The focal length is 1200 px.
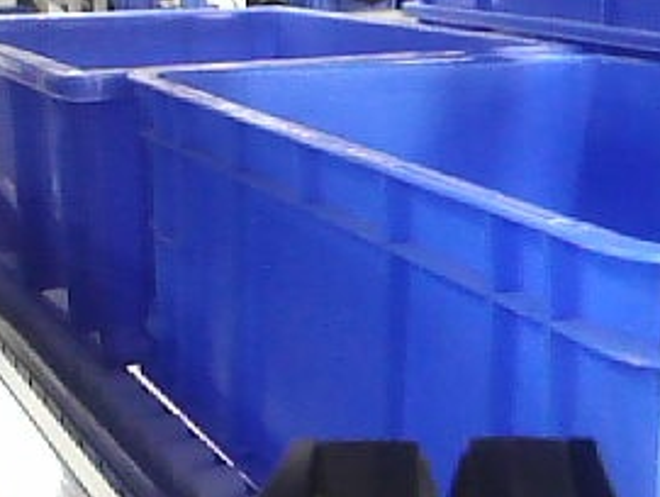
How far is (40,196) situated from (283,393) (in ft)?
0.979

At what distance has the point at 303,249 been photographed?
48.0 cm

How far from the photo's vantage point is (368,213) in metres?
0.425

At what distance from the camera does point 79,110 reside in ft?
2.165

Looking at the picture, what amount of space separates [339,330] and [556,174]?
38.2 cm

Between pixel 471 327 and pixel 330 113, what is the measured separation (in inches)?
13.83

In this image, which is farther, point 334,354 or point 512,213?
point 334,354

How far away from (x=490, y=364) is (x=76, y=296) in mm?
415

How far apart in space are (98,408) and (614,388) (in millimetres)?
399

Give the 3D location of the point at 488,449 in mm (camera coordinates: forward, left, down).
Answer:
(111, -15, 18)

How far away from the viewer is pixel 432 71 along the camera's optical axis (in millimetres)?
741

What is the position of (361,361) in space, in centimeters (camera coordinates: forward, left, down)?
(45.0, -1.2, 4.2)

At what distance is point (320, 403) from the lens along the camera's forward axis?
49.0 centimetres

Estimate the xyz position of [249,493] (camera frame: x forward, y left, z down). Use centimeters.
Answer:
(55.9, 3.6, 11.0)

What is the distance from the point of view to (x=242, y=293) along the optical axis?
543 mm

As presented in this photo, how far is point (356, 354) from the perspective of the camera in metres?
0.453

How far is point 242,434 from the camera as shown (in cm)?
56.9

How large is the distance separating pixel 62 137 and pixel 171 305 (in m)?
0.130

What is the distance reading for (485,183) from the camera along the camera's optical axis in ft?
2.554
